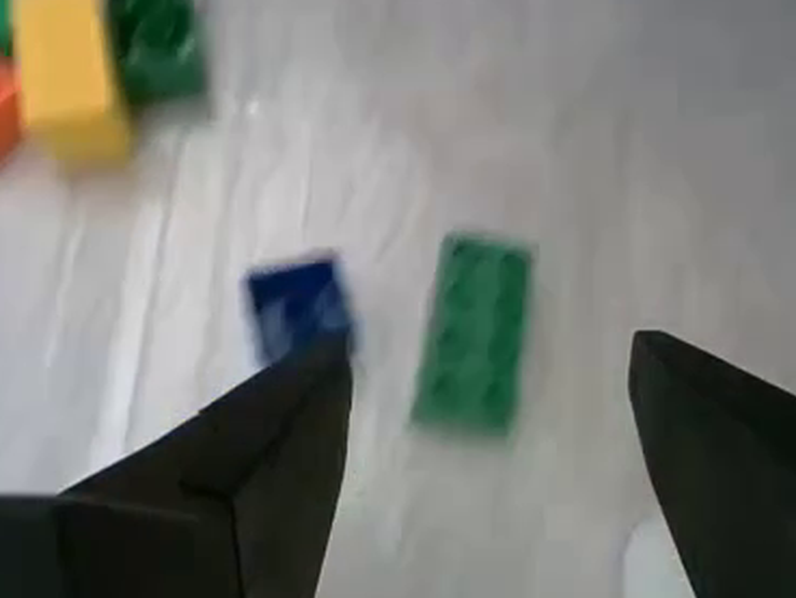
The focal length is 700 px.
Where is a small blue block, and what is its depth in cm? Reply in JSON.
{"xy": [294, 307], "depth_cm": 22.8}
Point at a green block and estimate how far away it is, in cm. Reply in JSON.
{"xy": [471, 329], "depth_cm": 23.1}
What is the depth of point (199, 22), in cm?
29.0
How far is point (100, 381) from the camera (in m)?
0.23
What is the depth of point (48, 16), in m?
0.25
